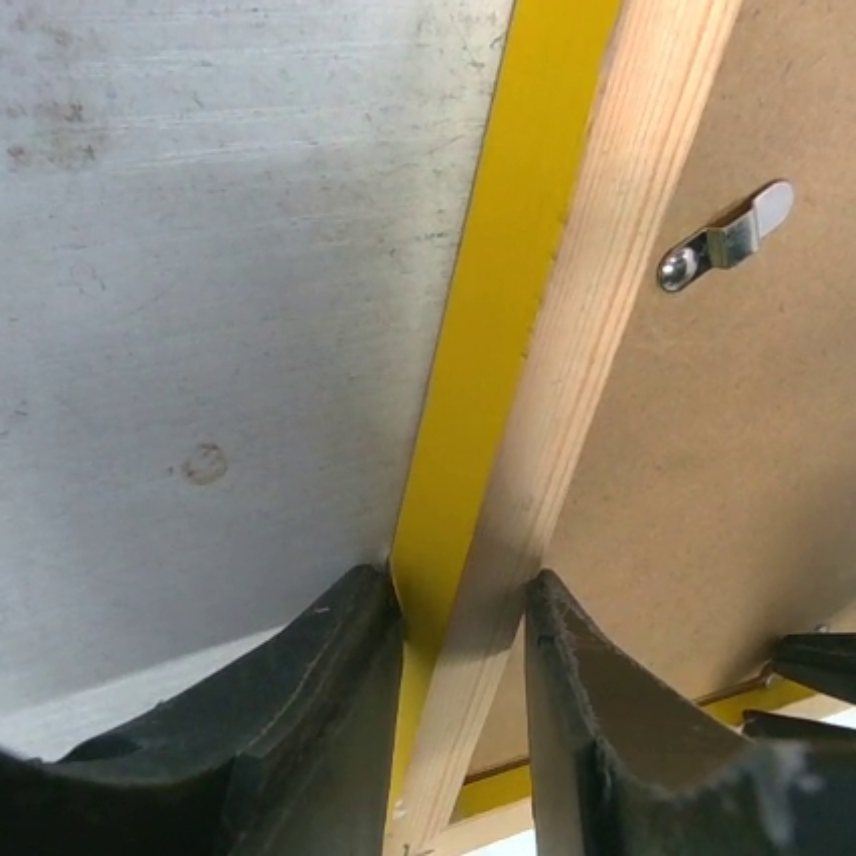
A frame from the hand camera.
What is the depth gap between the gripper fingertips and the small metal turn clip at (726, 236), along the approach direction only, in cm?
About 2.7cm along the axis.
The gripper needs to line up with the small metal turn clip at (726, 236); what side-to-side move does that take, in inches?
Just about 1.6in right.
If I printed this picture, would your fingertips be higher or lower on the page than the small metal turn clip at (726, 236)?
In the picture, the fingertips appear lower than the small metal turn clip at (726, 236).
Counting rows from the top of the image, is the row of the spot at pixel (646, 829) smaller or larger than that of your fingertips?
The row number is larger for the spot at pixel (646, 829).
